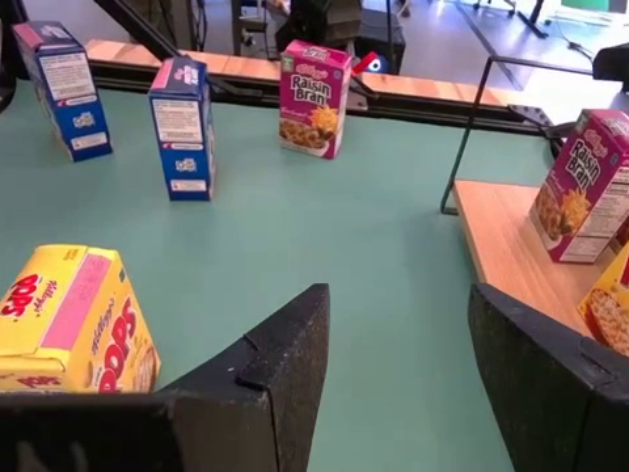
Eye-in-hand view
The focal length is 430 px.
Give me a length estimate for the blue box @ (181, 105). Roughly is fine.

Roughly 0.14 m.

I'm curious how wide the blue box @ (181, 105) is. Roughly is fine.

Roughly 0.05 m.

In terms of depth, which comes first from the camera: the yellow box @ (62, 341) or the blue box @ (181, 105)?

The yellow box.

